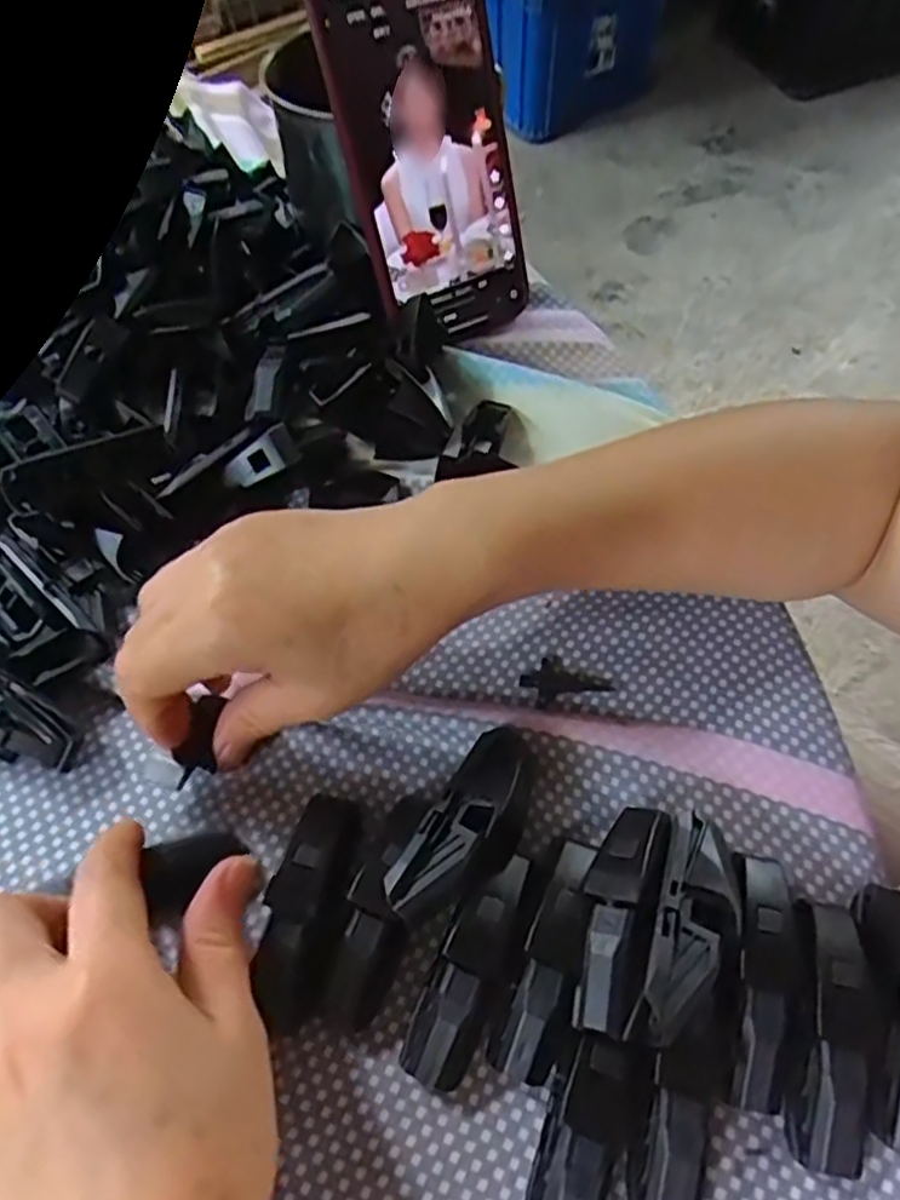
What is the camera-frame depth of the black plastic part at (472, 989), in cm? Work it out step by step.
Edges: (522, 856), (420, 1085)
Actual span parallel to the image plane ≈ 7.9 cm
Span in pixels = √((522 − 420)² + (1085 − 856)²) = 251 px
Focal length ≈ 760 px
Depth = focal length × actual span ÷ span in pixels = 760 × 7.9 ÷ 251 = 23.9 cm
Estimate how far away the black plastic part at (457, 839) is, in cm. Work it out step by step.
Edges: (528, 750), (403, 923)
Actual span parallel to the image plane ≈ 7.2 cm
Span in pixels = √((528 − 403)² + (923 − 750)²) = 213 px
Depth = focal length × actual span ÷ span in pixels = 760 × 7.2 ÷ 213 = 25.7 cm
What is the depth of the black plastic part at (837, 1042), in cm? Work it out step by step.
Edges: (844, 908), (824, 1175)
Actual span parallel to the image plane ≈ 8.0 cm
Span in pixels = √((844 − 824)² + (1175 − 908)²) = 268 px
Depth = focal length × actual span ÷ span in pixels = 760 × 8.0 ÷ 268 = 22.7 cm
